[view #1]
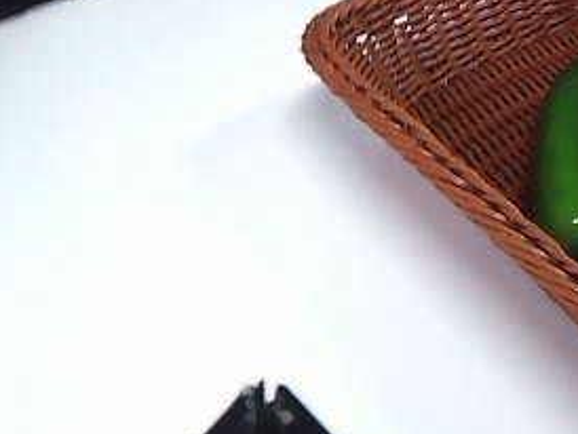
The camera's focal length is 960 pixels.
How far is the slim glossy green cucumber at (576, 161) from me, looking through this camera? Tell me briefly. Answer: Depth: 15.7 inches.
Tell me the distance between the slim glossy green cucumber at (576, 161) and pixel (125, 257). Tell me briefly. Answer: Just about 8.2 inches.
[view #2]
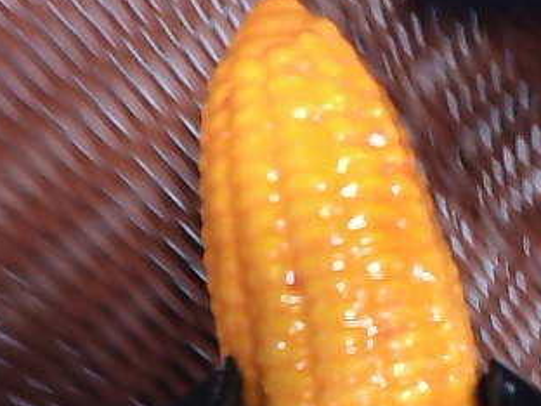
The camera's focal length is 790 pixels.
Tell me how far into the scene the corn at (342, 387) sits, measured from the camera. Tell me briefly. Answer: Looks like 5.0 inches.
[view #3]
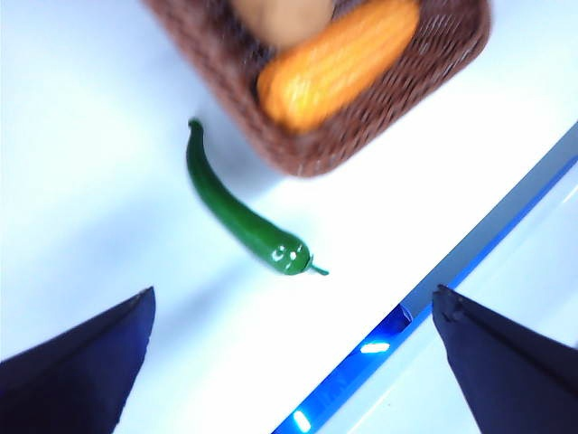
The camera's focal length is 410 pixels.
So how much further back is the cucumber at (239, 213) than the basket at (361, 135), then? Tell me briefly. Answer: The cucumber at (239, 213) is 1.7 inches farther back.
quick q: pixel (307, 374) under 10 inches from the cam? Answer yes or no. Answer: no
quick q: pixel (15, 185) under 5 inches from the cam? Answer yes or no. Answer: no
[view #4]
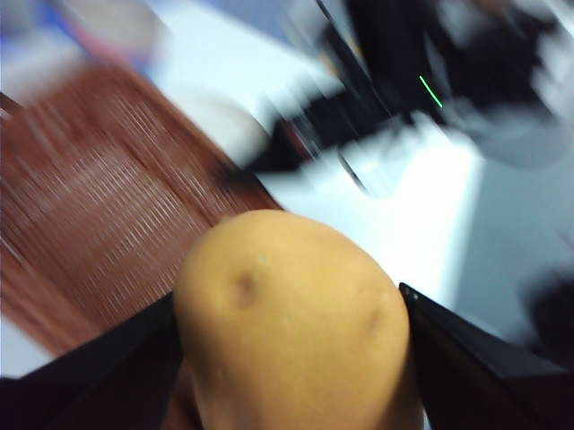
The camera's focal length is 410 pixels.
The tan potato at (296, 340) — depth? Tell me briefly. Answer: About 3.4 inches from the camera.
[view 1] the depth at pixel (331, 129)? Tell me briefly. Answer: Depth: 19.7 inches.
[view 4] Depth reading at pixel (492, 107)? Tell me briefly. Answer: Depth: 10.8 inches.
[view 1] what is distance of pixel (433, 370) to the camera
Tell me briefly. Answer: Close to 15.4 inches.
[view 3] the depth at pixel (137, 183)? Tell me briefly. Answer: Approximately 13.3 inches.
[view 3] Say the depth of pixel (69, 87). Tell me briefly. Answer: 13.9 inches.
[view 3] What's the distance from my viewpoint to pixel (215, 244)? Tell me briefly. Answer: Approximately 13.3 inches.
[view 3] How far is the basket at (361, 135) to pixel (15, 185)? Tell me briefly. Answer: 10.6 inches or so.
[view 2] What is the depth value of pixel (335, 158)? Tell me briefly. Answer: The depth is 5.5 inches.
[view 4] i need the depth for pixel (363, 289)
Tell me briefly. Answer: Pixel (363, 289) sits about 3.8 inches away.
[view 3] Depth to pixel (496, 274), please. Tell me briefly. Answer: It's about 14.8 inches away.
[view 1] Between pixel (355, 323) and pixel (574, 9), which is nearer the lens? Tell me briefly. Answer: Pixel (355, 323), I think.
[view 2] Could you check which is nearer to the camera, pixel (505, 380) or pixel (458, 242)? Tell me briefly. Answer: Pixel (505, 380) is closest.
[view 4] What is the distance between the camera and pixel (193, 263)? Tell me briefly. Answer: Close to 4.0 inches.
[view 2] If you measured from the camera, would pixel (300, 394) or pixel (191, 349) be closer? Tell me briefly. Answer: Looks like pixel (300, 394).
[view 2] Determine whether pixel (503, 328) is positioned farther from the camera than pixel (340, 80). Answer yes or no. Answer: yes
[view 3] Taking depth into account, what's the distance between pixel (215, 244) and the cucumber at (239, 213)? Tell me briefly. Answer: I'd say 1.8 inches.
